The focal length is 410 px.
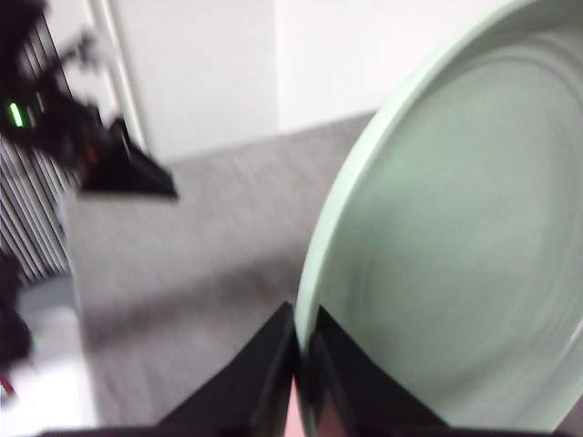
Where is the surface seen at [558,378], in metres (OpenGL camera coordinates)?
(0.130, -0.081, -0.206)

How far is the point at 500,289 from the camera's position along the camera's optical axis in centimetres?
19.2

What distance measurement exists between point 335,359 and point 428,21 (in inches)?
36.70

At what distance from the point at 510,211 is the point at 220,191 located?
623 mm

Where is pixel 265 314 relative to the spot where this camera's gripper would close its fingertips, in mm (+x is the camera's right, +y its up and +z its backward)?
(-44, -96, -406)

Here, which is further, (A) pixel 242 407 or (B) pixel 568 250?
(B) pixel 568 250

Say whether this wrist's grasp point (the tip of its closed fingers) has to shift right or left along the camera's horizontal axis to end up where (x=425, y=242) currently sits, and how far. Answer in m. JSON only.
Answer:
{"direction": "right", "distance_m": 0.048}

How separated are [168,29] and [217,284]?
3.402ft

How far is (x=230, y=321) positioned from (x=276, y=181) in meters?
0.328

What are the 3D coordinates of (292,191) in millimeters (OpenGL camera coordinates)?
(-11, 47, -750)

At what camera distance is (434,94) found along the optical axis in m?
0.128

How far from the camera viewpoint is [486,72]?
5.29 inches

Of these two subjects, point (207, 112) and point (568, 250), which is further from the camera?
point (207, 112)

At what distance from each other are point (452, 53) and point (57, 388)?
20.17 inches

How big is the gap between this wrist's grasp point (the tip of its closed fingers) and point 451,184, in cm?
7.5

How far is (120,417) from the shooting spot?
0.424m

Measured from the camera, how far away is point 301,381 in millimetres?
105

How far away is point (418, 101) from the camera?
125 millimetres

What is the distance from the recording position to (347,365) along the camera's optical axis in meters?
0.084

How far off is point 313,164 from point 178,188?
26.6 cm

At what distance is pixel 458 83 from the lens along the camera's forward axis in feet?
0.428

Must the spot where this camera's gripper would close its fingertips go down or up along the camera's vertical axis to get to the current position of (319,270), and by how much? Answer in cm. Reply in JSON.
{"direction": "up", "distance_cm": 1.7}

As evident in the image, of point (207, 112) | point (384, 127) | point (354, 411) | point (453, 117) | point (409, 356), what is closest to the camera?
point (354, 411)

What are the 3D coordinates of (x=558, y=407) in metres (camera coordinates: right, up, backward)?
(0.128, -0.094, -0.202)

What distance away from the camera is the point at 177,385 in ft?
1.485

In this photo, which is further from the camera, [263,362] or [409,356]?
[409,356]

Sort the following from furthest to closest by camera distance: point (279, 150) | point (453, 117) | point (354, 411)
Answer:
1. point (279, 150)
2. point (453, 117)
3. point (354, 411)
